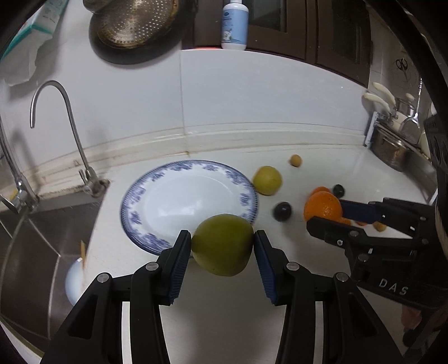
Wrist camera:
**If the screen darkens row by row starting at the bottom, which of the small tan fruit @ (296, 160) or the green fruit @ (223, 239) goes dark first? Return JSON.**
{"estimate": "the green fruit"}

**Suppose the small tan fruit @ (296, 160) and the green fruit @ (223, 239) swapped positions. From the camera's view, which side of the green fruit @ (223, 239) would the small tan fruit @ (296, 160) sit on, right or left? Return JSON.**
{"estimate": "left"}

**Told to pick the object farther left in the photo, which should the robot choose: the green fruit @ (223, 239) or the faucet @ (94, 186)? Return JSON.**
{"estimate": "the faucet"}

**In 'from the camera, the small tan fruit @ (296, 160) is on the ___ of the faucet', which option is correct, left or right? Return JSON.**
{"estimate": "right"}

